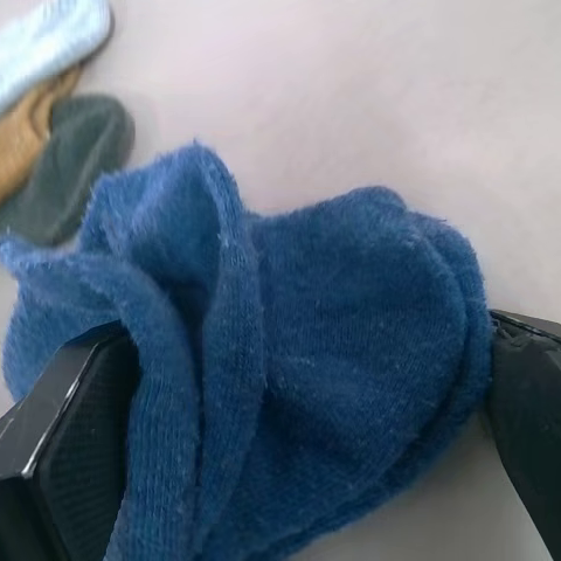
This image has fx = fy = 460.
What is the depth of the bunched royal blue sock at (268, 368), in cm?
9.5
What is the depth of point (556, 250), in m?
0.104
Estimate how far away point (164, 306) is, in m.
0.081
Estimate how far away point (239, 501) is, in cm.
8.4
